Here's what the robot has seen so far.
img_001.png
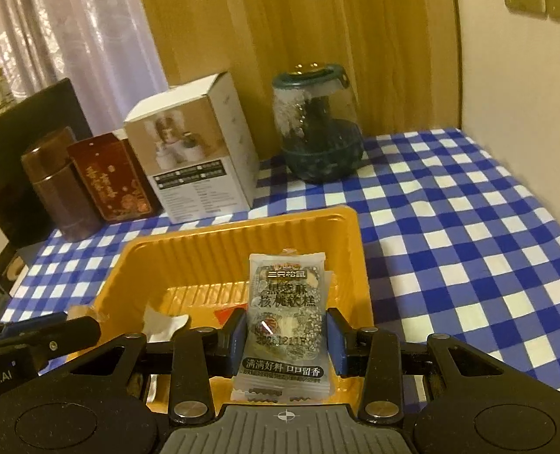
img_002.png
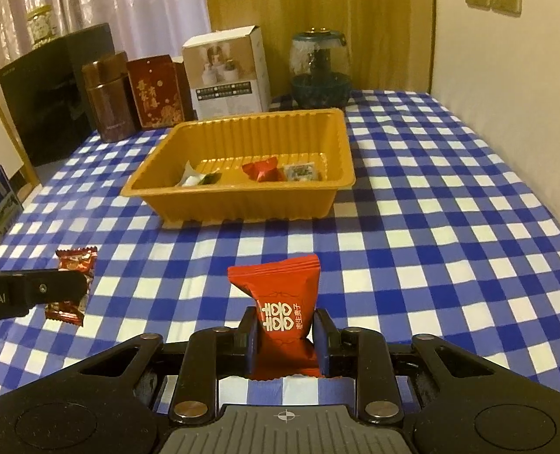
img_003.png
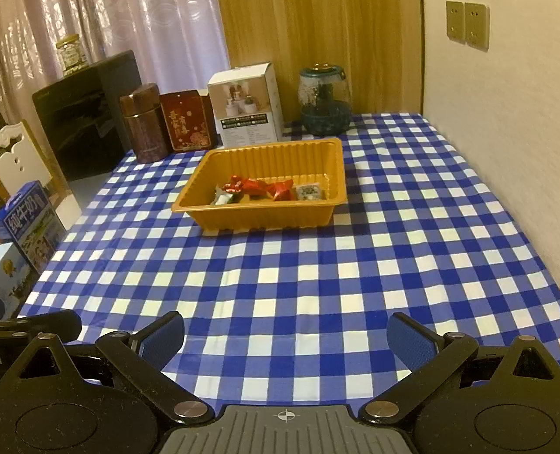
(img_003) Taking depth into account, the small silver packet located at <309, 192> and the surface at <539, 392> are 0.510 m apart.
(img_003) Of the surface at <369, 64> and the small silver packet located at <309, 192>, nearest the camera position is the small silver packet located at <309, 192>.
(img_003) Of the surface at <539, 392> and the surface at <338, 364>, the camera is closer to the surface at <539, 392>.
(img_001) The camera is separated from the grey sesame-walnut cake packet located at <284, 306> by 0.138 m.
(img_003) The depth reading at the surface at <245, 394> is 0.312 m.
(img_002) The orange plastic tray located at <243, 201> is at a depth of 0.362 m.
